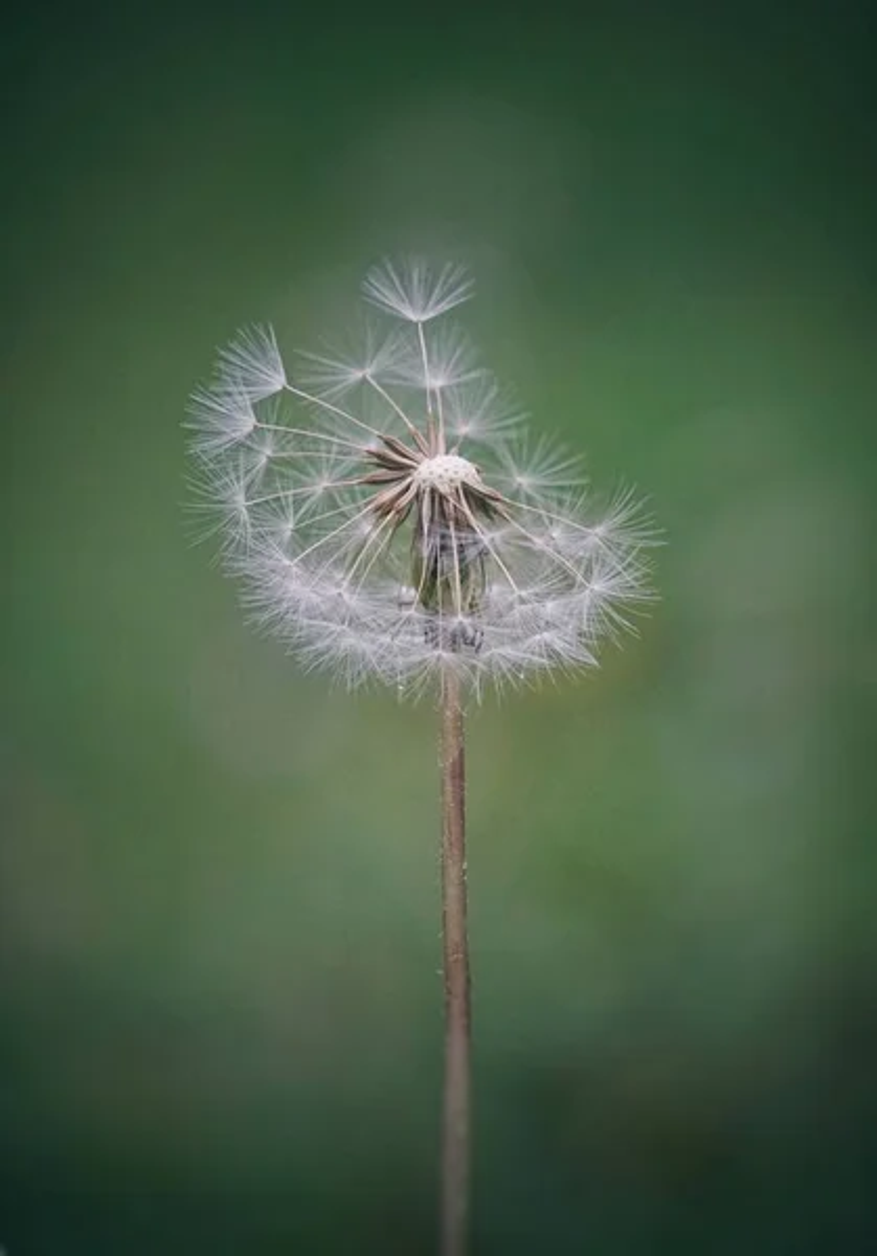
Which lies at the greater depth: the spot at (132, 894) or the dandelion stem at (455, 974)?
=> The spot at (132, 894) sits farther back.
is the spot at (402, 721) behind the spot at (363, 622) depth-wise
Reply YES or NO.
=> YES
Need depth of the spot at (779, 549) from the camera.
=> 23.4 centimetres, roughly.
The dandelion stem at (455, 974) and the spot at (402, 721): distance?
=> Close to 6.7 centimetres.
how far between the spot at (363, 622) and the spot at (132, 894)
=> Close to 7.4 centimetres.
